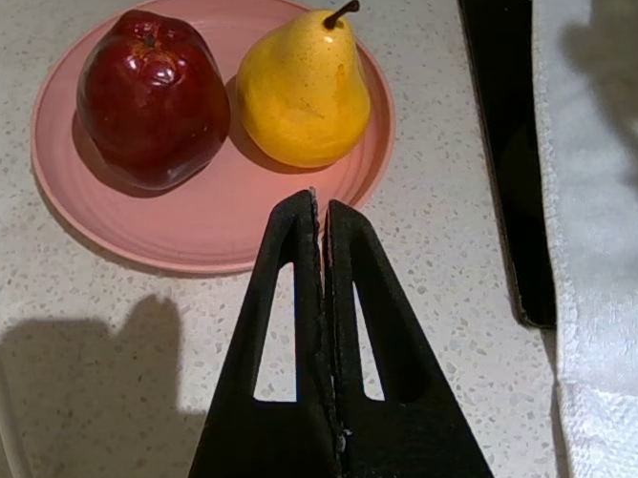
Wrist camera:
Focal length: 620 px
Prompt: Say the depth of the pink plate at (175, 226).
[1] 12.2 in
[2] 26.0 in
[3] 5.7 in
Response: 1

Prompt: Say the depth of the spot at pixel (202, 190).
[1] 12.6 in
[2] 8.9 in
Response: 1

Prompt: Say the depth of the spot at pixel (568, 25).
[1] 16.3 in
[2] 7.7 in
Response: 1

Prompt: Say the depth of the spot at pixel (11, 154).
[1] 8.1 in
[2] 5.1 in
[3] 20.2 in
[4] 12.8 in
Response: 4

